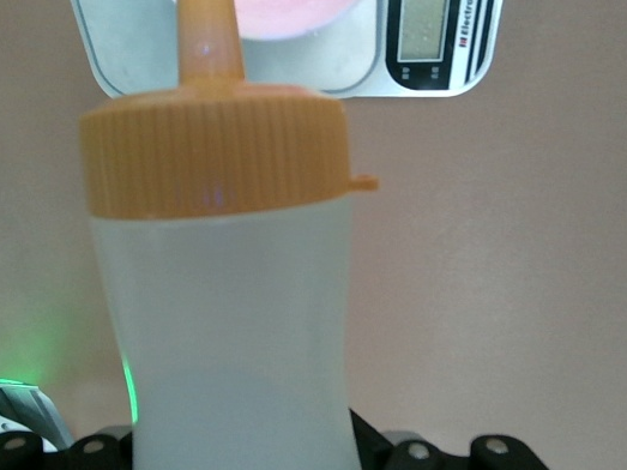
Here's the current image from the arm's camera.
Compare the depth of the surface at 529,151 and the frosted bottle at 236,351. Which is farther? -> The surface at 529,151.
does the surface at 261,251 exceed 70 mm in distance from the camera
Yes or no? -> Yes.
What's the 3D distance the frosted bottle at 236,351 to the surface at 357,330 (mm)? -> About 275 mm.
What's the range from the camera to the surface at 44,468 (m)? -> About 0.106 m.
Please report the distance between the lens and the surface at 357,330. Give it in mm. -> About 365 mm.
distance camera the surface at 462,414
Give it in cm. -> About 41.2 cm.
